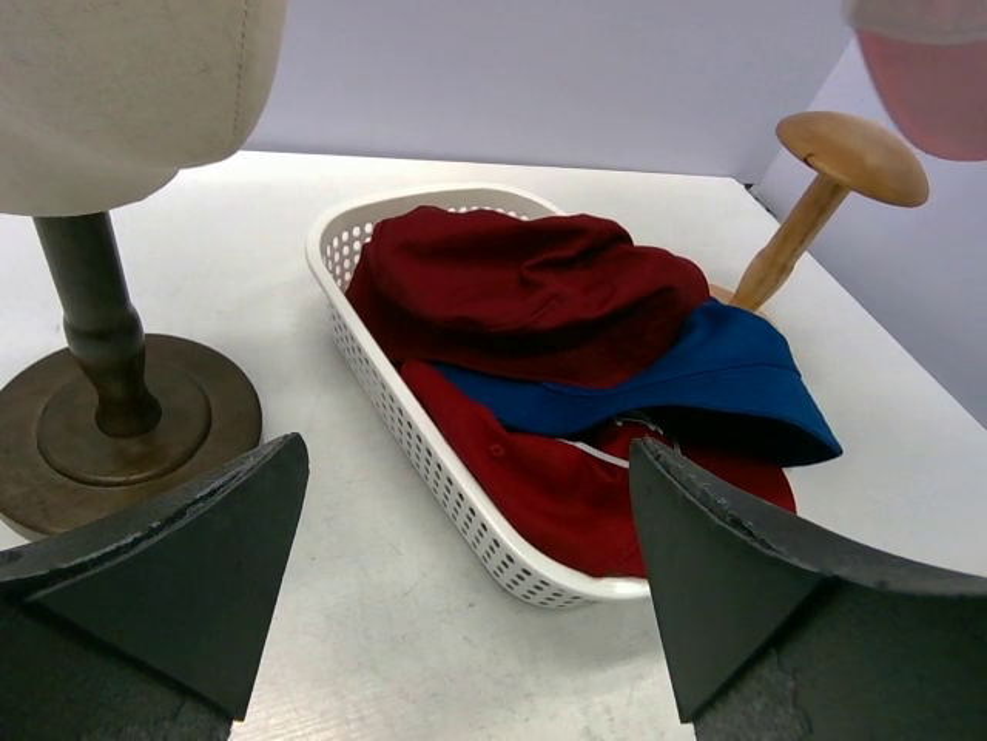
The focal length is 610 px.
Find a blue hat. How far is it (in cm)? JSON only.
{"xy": [728, 386], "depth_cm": 34.1}
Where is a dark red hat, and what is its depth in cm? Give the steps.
Location: (557, 300)
Edges: (353, 276), (689, 311)
Size in the image = sqrt((689 - 353)^2 + (311 - 276)^2) = 338 px
Physical size: about 22.9 cm
Distance = focal length * physical size / size in the image = 610 * 22.9 / 338 = 41.3 cm
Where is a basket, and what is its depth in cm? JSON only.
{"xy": [522, 570], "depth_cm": 33.0}
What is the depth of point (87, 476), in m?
0.334
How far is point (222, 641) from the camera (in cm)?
10.3
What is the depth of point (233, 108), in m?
0.182
